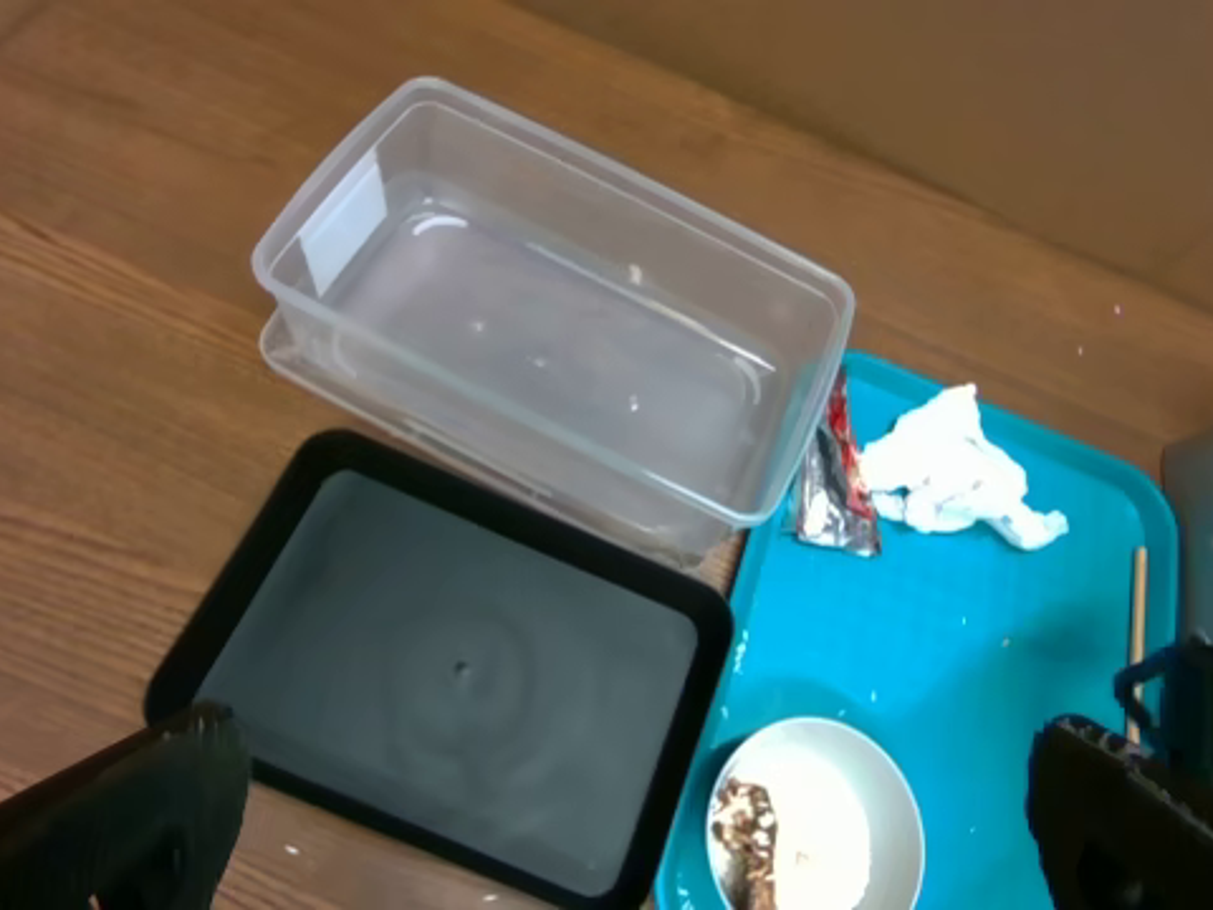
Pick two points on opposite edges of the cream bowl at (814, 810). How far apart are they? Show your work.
Actual span ≈ 11.6 cm
Opposite edges: (706, 813), (918, 813)
Apparent span = 918 - 706 = 212 px
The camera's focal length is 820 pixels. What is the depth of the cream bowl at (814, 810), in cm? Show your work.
Depth = focal length · actual span / apparent span = 820 · 11.6 / 212 = 44.9 cm
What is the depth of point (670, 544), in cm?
51.4
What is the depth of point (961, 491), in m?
0.568
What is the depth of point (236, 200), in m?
0.563
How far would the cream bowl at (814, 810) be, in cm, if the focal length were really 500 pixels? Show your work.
Depth = focal length · actual span / apparent span = 500 · 11.6 / 212 = 27.4 cm
